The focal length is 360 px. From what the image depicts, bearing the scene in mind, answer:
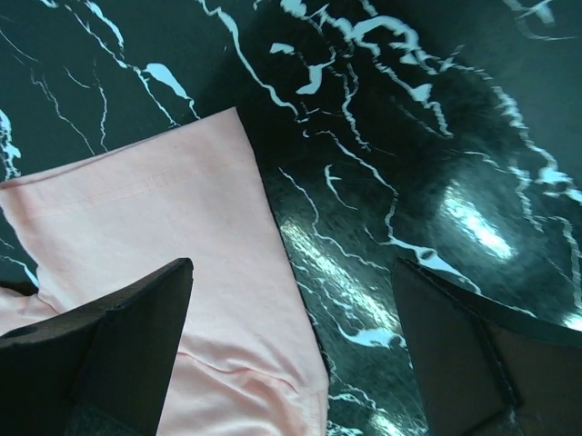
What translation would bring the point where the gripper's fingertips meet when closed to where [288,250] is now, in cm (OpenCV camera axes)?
(-0.2, -0.3, 5.8)

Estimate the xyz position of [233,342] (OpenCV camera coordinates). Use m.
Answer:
(-0.041, 0.082, 0.240)

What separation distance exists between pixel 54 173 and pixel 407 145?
217 millimetres

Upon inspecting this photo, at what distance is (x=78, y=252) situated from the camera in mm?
248

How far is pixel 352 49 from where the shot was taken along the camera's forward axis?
15.9 centimetres

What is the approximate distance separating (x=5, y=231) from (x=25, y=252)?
0.020 metres

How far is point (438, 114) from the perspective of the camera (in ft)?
0.530

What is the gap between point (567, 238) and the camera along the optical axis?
168 millimetres

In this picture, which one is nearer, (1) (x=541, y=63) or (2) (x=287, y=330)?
(1) (x=541, y=63)

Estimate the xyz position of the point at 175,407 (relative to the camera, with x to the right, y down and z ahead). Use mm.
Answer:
(-84, 132, 251)

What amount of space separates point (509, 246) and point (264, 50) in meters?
0.154

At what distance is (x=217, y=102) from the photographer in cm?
18.3

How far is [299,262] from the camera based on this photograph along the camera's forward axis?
8.23 inches

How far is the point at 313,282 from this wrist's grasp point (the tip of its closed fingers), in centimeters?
6.7

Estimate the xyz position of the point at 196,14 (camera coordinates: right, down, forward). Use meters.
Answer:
(-0.047, -0.100, 0.169)

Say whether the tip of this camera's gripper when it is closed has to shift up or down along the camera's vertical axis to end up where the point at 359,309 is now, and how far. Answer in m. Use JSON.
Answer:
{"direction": "down", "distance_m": 0.033}

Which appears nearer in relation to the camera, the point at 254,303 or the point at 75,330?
the point at 75,330

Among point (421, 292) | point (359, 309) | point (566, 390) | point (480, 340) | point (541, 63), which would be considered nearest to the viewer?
point (566, 390)

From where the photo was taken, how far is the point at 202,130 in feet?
0.627

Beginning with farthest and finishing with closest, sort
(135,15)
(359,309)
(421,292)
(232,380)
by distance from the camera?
(232,380) > (359,309) > (135,15) > (421,292)

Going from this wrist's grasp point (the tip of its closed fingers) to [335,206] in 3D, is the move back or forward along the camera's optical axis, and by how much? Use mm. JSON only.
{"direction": "forward", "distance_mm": 41}

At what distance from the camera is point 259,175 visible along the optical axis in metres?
0.194

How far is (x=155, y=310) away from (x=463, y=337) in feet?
0.289

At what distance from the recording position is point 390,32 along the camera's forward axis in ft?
0.503

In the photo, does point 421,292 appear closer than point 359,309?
Yes

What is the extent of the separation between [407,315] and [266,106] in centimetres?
11.8

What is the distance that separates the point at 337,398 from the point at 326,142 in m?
0.175
